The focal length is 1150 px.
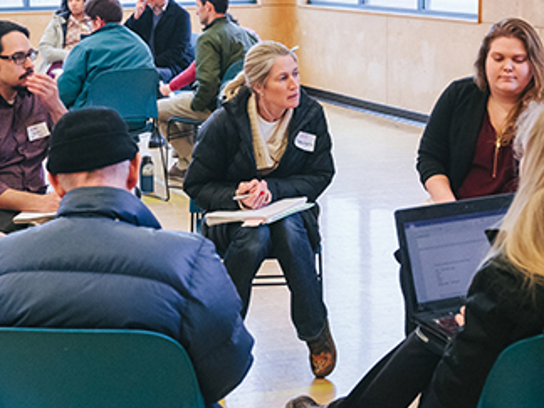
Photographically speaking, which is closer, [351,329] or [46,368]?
[46,368]

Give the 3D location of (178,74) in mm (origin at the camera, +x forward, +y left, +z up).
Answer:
(8693, 706, 979)

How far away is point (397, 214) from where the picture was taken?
2993 millimetres

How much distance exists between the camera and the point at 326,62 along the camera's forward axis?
40.9 feet

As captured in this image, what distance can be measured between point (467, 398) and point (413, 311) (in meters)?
0.67

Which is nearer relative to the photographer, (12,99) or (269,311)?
(12,99)

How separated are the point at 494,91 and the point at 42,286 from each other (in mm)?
2139

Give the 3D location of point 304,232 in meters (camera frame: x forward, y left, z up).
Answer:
(4.39, -0.13, -0.11)

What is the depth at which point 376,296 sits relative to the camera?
5330mm

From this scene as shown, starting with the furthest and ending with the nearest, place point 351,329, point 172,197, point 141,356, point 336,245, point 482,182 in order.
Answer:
point 172,197 > point 336,245 > point 351,329 > point 482,182 > point 141,356

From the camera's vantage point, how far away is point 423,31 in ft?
34.4

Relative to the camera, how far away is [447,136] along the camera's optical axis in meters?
4.05

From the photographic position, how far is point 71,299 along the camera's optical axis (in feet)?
7.32

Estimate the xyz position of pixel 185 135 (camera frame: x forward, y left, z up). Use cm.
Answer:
(785, 59, 47)

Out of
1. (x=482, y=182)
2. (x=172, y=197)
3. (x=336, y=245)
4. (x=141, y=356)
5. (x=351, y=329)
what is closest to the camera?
(x=141, y=356)

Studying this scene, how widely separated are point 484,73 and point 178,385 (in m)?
2.08

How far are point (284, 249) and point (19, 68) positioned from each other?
1199 millimetres

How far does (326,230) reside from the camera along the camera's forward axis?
6.63 m

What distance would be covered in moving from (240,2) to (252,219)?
30.6 ft

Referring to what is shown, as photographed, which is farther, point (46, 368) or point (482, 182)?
point (482, 182)

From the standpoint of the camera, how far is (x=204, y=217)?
14.2 feet

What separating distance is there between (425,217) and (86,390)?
3.70 feet

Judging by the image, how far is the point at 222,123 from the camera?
436 cm
